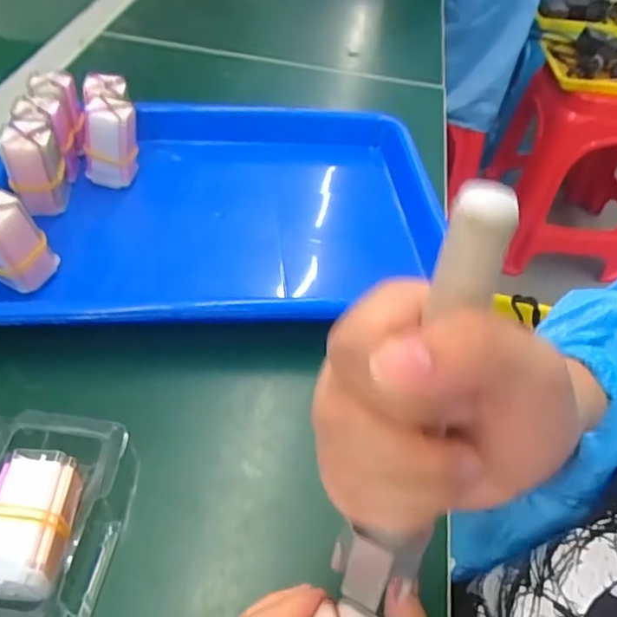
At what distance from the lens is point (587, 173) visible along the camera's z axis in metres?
1.75

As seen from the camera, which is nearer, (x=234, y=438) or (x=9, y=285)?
(x=234, y=438)

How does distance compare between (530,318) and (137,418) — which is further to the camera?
(530,318)

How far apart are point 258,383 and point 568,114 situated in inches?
46.65

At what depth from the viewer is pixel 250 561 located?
0.933 ft

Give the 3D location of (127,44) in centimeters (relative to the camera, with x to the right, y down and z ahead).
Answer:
(-20.4, -29.5, 67.3)

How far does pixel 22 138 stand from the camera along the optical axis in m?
0.40

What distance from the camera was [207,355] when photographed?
1.198ft

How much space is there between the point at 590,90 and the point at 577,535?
1.29m

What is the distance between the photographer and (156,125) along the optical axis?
50.9cm

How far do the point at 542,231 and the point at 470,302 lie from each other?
1.36m

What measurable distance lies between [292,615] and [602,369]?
0.503 ft

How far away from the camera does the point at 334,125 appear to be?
52.9 centimetres

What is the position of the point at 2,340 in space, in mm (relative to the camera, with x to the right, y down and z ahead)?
(-188, 20, 356)

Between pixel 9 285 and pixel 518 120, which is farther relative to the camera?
pixel 518 120

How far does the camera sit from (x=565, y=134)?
1.30 meters

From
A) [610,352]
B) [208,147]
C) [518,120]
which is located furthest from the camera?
[518,120]

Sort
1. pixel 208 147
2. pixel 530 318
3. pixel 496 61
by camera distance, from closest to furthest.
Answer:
pixel 208 147, pixel 530 318, pixel 496 61

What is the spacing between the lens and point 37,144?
15.57 inches

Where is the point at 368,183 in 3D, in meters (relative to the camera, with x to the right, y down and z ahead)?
(0.051, -0.106, 0.510)

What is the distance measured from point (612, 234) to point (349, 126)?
1149mm

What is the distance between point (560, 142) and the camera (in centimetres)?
131.4

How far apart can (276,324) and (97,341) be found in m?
0.11
